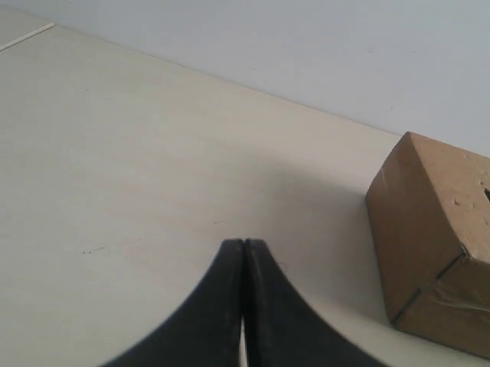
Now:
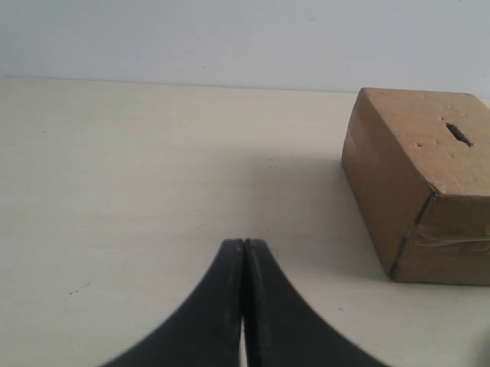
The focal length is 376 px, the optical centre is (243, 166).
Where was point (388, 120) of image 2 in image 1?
[429, 170]
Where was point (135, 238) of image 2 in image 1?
[154, 217]
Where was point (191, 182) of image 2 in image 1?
[217, 177]
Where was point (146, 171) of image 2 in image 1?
[177, 155]
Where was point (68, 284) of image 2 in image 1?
[82, 243]
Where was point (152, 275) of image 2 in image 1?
[163, 257]
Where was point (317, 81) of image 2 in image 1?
[357, 112]
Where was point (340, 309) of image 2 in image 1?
hidden
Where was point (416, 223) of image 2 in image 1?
[436, 278]
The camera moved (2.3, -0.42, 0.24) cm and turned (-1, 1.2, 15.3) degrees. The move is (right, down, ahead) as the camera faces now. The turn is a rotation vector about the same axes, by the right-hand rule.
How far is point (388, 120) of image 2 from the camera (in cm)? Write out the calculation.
In image 1: (429, 170)
Lens distortion: small
With the camera's turn undone = (429, 170) rotated by (1, -1.2, -15.3) degrees = (413, 116)
Disparity in x = 413 - 388 = 25 px
Pixels from centre = 413 - 243 = 170 px
Depth = (focal length * move right - pixels from centre * move ahead) / disparity = (376 * 2.3 - 170 * 0.24) / 25 = (864.8 - 40.8) / 25 = 824 / 25 = 33.0 cm
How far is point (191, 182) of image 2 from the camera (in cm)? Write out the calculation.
In image 1: (217, 177)
Lens distortion: small
With the camera's turn undone = (217, 177) rotated by (1, -1.2, -15.3) degrees = (212, 178)
Disparity in x = 212 - 191 = 21 px
Pixels from centre = 212 - 243 = -31 px
Depth = (focal length * move right - pixels from centre * move ahead) / disparity = (376 * 2.3 - (-31) * 0.24) / 21 = (864.8 - (-7.44)) / 21 = 872.24 / 21 = 41.5 cm
